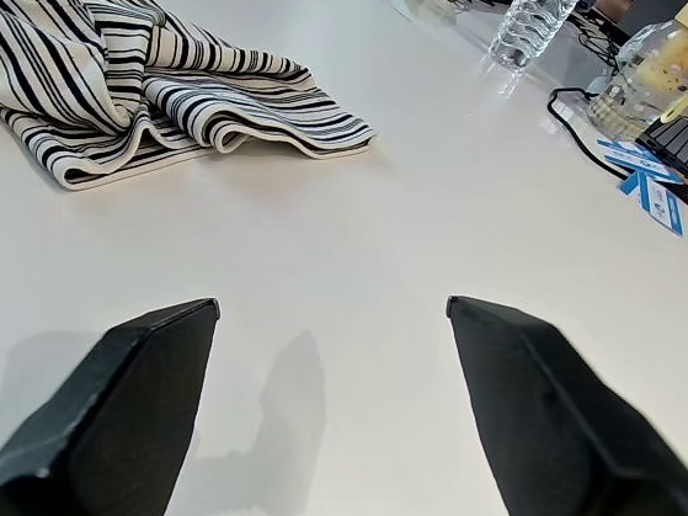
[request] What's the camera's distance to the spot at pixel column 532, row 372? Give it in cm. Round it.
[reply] 6 cm
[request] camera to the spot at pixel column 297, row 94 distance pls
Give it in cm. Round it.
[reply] 30 cm
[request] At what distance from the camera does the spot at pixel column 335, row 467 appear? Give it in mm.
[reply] 139 mm
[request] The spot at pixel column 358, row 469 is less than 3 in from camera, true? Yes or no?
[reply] no
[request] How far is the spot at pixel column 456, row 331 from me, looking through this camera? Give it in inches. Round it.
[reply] 4 in
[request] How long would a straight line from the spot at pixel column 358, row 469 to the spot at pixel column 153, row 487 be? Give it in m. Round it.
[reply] 0.09 m
